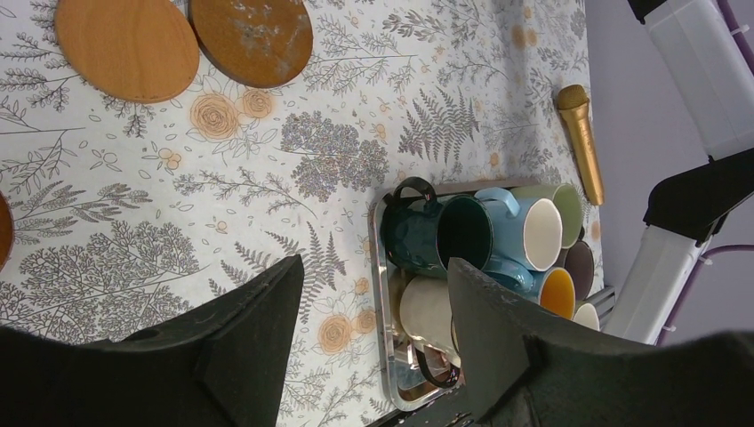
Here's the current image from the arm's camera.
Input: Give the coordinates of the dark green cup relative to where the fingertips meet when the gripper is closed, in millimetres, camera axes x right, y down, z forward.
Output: [57, -10, 218]
